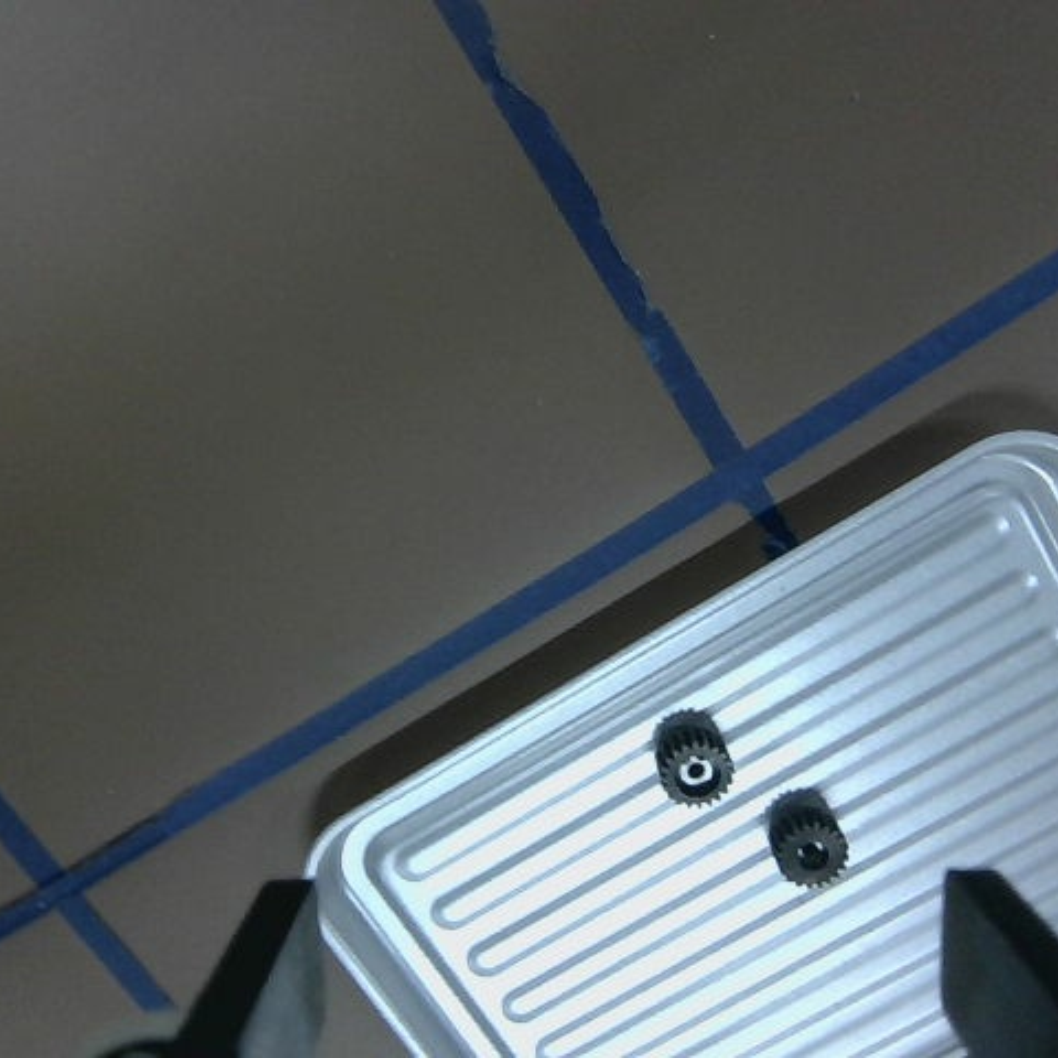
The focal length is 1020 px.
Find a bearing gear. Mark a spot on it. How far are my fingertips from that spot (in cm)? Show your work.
Where the fingertips would meet: pixel (626, 905), depth ≈ 16.0 cm
Bearing gear: pixel (693, 761), depth ≈ 29.2 cm
Forward = object depth - fingertip depth = 29.2 - 16.0 = 13.2 cm
Right of the fingertips ≈ 2.8 cm
Down from the fingertips ≈ 0.9 cm
Distance = √(forward² + right² + down²) = √(13.2² + 2.8² + 0.9²) = 13.5 cm
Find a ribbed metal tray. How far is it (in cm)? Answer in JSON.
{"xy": [964, 662], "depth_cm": 29.6}
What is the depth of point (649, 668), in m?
0.295
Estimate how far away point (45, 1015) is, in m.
0.319
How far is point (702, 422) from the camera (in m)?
0.283
